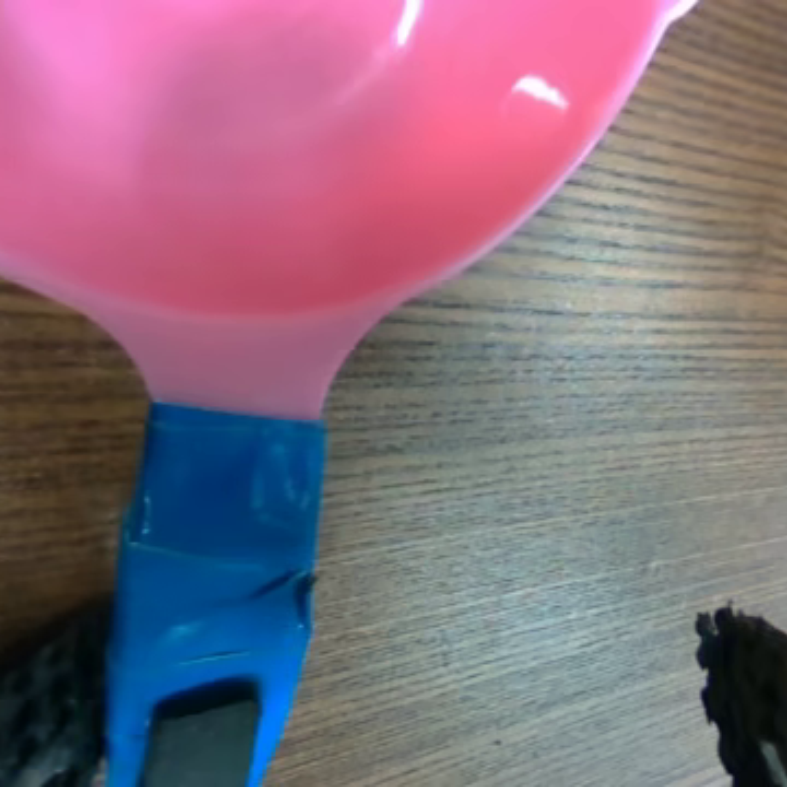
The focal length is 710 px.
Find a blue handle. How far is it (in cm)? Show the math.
Pixel: (213, 604)
Edges: (115, 592), (309, 613)
Size in pixels = √((309 - 115)² + (613 - 592)²) = 195 px
Physical size ≈ 2.0 cm
Depth = focal length · physical size / size in pixels = 710 · 2.0 / 195 = 7.3 cm
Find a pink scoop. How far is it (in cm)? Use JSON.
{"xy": [228, 167], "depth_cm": 7.7}
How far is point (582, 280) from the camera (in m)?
0.120
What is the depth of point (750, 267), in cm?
13.9
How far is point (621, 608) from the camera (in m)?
0.155
